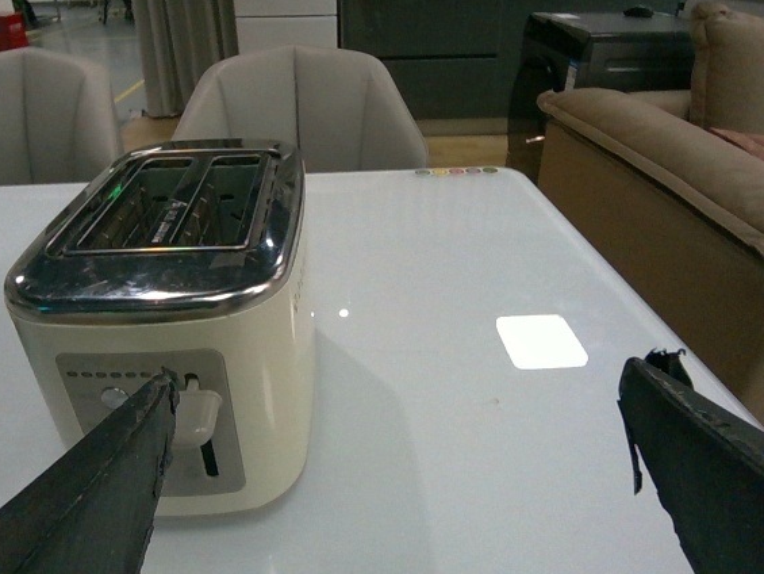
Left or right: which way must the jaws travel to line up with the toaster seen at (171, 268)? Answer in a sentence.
Relative to the end effector, the toaster seen at (171, 268) falls on the left.

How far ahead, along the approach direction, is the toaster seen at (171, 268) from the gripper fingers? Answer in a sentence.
The toaster seen at (171, 268) lies ahead of the gripper tips, along the gripper axis, by 157 mm.

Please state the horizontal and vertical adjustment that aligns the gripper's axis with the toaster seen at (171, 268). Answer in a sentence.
To line the gripper up with the toaster seen at (171, 268) in its own frame, it should move 91 mm left and 73 mm down.

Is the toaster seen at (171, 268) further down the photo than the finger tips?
No.

